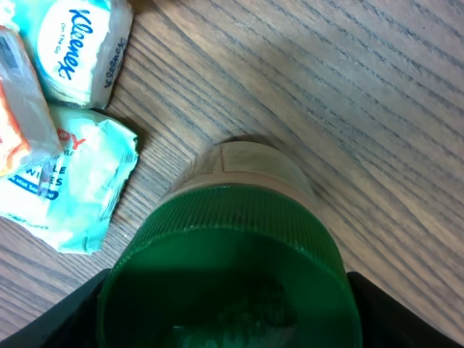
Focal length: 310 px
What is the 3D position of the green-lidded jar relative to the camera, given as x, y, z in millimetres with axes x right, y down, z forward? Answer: [-3, 25, 74]
